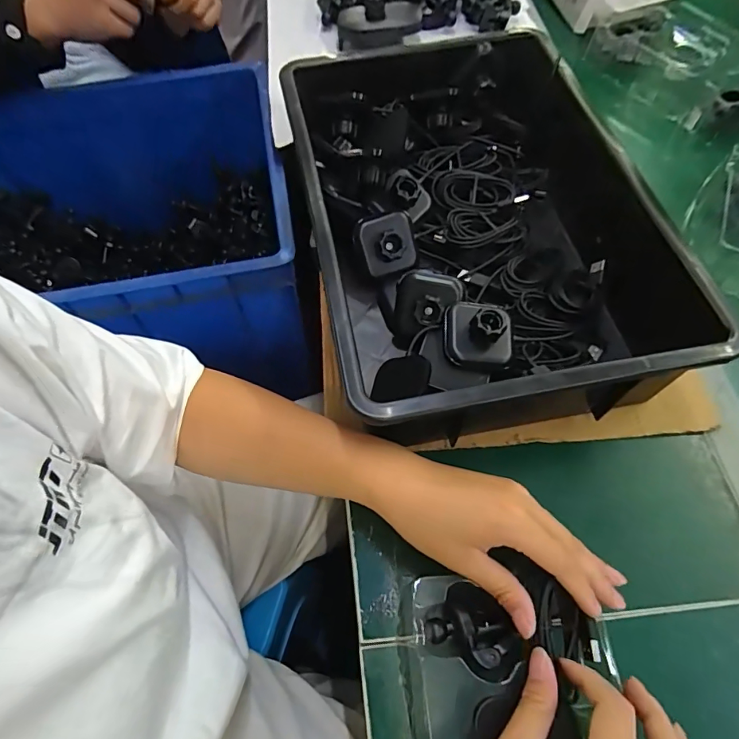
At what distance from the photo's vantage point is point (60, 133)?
788 millimetres

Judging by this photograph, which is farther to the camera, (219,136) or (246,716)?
(219,136)

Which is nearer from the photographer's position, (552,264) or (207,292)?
(552,264)

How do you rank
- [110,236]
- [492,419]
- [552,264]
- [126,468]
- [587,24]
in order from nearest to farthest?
[126,468]
[492,419]
[552,264]
[587,24]
[110,236]

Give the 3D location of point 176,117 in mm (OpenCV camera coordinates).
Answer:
(-314, -391, 799)

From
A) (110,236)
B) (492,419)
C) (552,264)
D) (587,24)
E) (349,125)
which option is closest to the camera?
(492,419)

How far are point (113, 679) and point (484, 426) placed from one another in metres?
0.308

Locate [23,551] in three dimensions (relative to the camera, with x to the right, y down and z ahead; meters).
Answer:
(-0.170, 0.091, 0.208)

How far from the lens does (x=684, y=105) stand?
63.1 centimetres

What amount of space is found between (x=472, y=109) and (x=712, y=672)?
557 millimetres

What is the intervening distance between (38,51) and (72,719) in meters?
0.848

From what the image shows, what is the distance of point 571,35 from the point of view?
73.9 centimetres

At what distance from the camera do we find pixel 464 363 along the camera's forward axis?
380 millimetres

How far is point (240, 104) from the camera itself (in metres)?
0.784

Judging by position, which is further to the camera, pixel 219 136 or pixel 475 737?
pixel 219 136

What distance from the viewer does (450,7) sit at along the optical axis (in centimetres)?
71.8

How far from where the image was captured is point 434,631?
27.7 centimetres

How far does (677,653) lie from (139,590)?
0.356 metres

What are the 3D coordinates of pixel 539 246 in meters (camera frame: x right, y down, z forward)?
(0.165, -0.113, 0.480)

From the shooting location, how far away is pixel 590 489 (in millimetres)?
360

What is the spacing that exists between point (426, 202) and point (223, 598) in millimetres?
426

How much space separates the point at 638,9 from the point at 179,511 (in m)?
0.847

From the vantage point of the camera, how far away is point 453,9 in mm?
717
